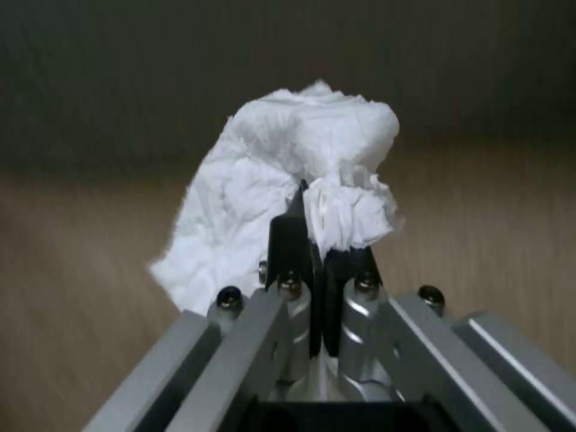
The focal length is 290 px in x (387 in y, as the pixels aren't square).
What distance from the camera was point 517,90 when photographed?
0.313 m

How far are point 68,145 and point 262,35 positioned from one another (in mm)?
196

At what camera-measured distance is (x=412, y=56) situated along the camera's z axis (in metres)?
0.275

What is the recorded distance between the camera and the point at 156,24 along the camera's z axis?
0.228 metres

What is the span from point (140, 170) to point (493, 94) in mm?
376

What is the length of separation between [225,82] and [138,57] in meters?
0.071

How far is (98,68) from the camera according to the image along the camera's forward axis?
9.42 inches

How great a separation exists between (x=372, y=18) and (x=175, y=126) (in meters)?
0.192

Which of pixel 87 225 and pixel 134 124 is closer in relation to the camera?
pixel 134 124

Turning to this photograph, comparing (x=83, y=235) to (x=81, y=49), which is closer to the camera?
(x=81, y=49)

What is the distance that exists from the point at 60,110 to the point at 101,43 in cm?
6.5

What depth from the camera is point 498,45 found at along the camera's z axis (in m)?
0.283

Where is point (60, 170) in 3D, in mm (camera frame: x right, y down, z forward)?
(-223, -34, 283)

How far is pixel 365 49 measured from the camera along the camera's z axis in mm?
264

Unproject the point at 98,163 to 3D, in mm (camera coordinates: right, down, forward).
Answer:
(-185, -39, 282)

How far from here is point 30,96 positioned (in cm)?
24.4

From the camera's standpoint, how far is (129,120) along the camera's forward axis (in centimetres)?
26.5

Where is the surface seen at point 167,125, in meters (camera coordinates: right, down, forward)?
(-0.113, -0.064, 0.273)

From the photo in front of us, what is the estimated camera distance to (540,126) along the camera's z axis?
1.094 ft

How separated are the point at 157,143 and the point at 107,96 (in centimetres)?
4.9
